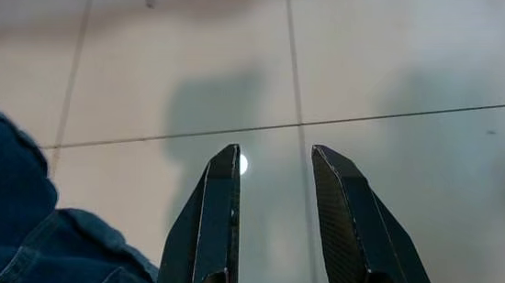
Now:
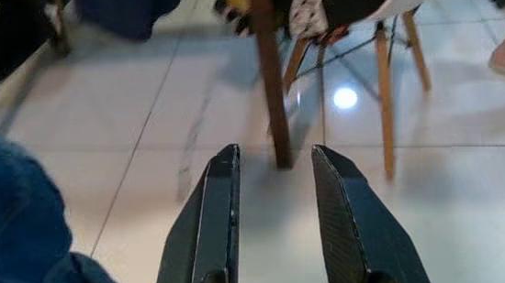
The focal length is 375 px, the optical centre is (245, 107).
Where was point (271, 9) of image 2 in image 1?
out of view
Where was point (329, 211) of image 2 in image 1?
on the gripper
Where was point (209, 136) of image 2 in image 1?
out of view
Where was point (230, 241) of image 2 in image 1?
on the gripper
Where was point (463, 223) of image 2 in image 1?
out of view
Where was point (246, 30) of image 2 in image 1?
out of view
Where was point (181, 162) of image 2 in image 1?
out of view
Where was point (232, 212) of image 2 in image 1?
on the gripper
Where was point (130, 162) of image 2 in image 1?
out of view
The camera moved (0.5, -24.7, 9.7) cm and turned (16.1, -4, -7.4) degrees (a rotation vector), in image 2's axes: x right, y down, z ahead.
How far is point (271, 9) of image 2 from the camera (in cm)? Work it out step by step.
Match in image 1: out of view, so can't triangulate
Depth ≈ 66.9 cm
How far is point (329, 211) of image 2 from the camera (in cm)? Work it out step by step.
Match in image 1: it moves with the camera, so can't triangulate
Depth ≈ 9.1 cm
